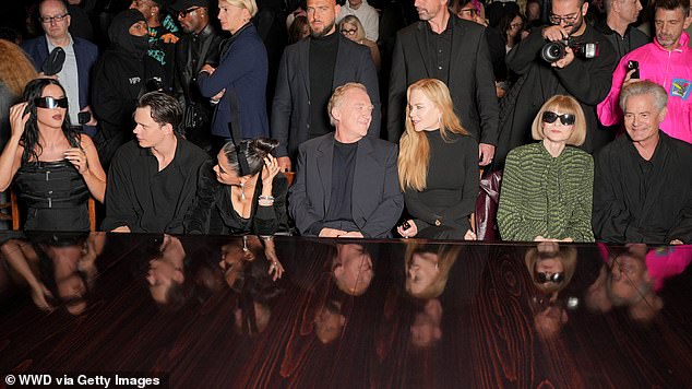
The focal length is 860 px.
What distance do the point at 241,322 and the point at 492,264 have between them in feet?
2.74

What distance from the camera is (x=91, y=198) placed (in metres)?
3.87

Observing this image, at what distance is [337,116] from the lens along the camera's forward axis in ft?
11.9

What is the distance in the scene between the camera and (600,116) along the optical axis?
13.9ft

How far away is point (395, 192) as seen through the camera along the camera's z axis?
3654 mm

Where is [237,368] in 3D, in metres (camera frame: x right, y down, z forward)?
(-0.21, 0.34, 1.70)

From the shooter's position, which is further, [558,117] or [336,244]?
[558,117]

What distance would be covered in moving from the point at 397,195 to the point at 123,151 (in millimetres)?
1197

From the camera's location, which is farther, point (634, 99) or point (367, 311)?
point (634, 99)

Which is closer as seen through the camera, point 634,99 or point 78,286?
point 78,286

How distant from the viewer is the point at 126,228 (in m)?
3.59

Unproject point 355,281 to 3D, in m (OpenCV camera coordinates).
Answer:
(0.02, 0.23, 2.28)

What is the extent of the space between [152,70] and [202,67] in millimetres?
399

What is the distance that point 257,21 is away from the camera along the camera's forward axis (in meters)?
5.43

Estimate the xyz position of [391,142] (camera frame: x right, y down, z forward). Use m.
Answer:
(0.20, -0.23, 3.84)

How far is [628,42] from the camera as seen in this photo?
176 inches

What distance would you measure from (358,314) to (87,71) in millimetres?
3497

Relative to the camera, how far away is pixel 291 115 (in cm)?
438

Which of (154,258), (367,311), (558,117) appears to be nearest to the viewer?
(367,311)

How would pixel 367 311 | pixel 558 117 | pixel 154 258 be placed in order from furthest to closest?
pixel 558 117 → pixel 154 258 → pixel 367 311

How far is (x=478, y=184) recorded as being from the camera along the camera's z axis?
12.2ft

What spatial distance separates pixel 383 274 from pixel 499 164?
1.99 metres

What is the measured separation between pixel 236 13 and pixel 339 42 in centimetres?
53
